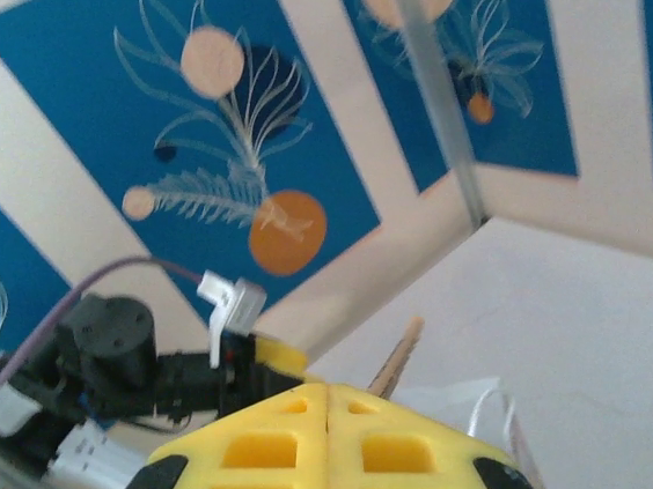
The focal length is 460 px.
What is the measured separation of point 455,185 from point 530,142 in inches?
9.06

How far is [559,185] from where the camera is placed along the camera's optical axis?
849 millimetres

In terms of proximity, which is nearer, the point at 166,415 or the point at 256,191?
the point at 166,415

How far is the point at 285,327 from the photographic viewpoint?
0.922 m

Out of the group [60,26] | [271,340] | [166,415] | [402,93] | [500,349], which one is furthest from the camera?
[402,93]

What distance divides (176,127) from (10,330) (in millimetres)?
399

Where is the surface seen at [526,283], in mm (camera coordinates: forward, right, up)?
(831, 365, -72)

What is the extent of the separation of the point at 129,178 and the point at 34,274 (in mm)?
201

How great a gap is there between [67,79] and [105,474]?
532 mm

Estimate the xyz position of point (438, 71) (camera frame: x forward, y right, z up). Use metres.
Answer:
(0.914, 0.225, 0.350)

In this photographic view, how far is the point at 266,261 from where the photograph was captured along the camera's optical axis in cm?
86.4

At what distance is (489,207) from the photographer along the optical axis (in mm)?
1064

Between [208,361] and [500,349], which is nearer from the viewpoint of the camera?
[208,361]

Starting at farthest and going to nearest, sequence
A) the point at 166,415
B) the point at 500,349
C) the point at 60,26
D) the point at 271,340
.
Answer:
the point at 500,349 > the point at 60,26 > the point at 271,340 > the point at 166,415

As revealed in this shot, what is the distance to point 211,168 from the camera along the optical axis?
2.517ft

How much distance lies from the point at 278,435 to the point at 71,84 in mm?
719

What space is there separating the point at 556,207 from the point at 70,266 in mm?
875

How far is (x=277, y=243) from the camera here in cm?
86.4

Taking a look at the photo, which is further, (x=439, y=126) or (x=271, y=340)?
(x=439, y=126)

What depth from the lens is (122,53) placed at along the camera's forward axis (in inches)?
26.03

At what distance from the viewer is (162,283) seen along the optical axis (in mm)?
772

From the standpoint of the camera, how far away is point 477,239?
3.281ft

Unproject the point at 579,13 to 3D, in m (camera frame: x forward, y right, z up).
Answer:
(0.634, 0.355, 0.325)
